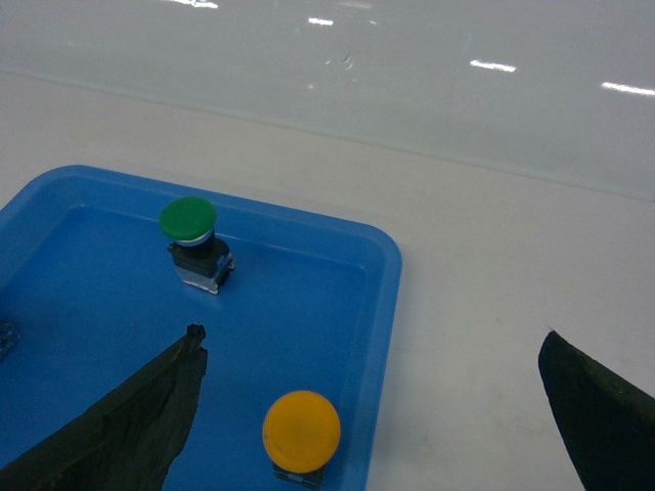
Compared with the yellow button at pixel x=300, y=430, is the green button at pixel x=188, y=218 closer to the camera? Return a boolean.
False

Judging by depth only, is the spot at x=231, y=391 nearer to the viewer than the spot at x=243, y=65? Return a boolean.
True

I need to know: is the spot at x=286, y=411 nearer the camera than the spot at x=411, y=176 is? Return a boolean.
True

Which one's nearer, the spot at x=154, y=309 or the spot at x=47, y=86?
The spot at x=154, y=309, I think.

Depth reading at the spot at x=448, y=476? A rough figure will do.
0.26 metres or so.

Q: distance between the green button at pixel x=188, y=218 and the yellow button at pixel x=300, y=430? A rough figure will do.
I get 0.16 metres.

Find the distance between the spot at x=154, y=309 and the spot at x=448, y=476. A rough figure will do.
That's roughly 0.24 metres.

